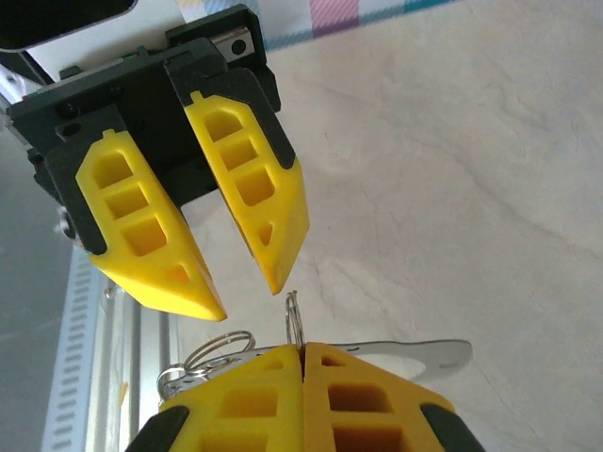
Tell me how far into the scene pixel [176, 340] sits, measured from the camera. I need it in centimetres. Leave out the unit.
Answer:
36.5
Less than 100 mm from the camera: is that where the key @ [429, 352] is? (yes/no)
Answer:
no
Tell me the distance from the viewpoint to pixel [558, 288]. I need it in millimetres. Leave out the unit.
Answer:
337
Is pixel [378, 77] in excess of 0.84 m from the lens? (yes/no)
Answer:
no
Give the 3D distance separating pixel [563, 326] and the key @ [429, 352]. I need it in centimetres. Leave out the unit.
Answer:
11.9
